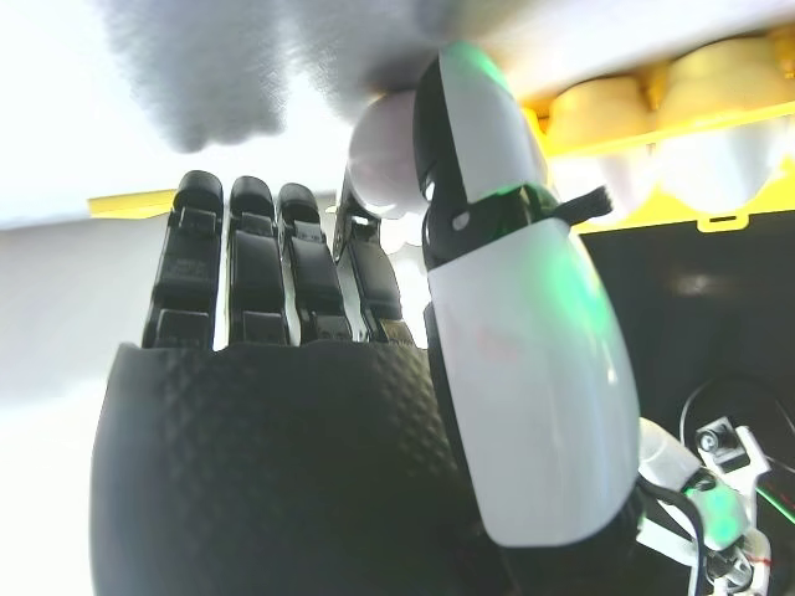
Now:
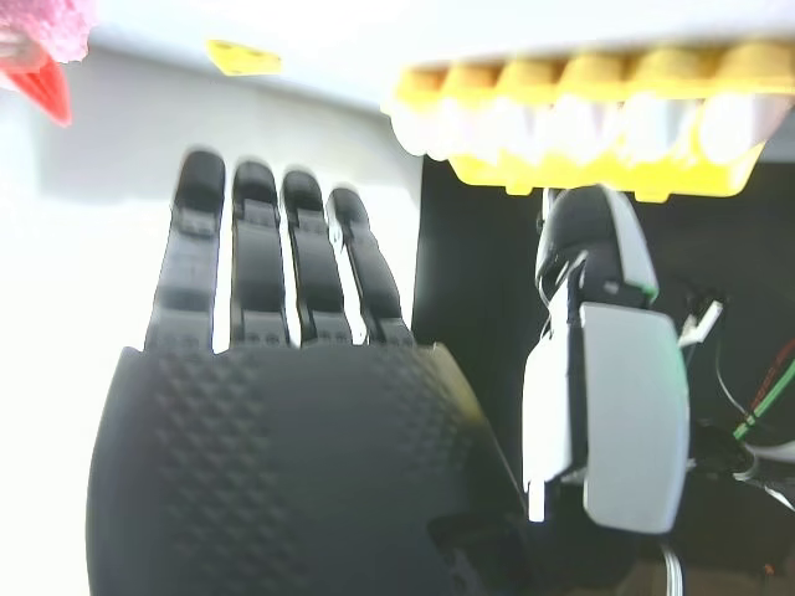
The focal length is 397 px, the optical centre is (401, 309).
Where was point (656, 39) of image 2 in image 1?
[695, 32]
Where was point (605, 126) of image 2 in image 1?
[635, 182]
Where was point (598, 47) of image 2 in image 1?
[591, 70]
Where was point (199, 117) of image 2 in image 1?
[140, 260]
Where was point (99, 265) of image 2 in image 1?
[56, 462]
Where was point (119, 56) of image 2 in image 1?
[28, 227]
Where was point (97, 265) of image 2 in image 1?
[53, 463]
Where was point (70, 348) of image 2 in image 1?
[40, 565]
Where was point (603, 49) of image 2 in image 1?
[601, 69]
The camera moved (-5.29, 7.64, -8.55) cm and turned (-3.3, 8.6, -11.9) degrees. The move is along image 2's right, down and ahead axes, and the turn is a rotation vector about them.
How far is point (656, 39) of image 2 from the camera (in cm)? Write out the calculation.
Match in image 1: (695, 32)
Lens distortion: too large to triangulate
Estimated depth ~ 20.4 cm
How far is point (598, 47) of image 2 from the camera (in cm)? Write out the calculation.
Match in image 1: (591, 70)
Lens distortion: too large to triangulate
Estimated depth ~ 22.4 cm
